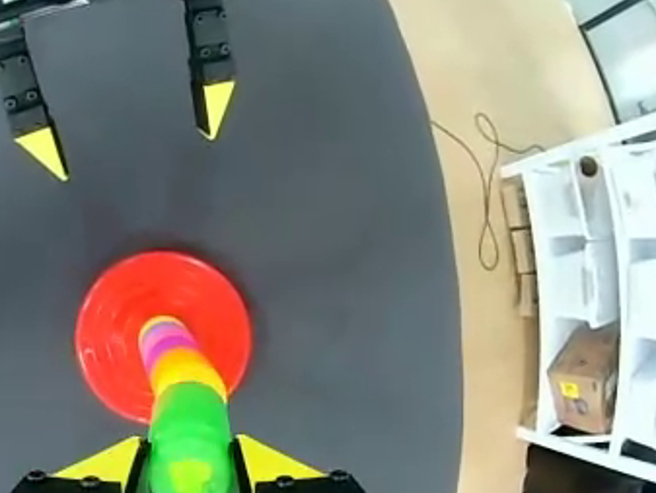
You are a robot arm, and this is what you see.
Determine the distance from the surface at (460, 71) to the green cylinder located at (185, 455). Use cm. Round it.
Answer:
193 centimeters.
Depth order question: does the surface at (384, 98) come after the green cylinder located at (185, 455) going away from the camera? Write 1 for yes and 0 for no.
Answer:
1
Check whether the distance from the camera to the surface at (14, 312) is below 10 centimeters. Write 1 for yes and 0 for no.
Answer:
0
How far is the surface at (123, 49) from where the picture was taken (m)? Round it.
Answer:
0.39 meters.
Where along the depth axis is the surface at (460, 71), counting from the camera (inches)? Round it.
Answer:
67 inches.
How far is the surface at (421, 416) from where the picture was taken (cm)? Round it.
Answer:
50 centimeters.
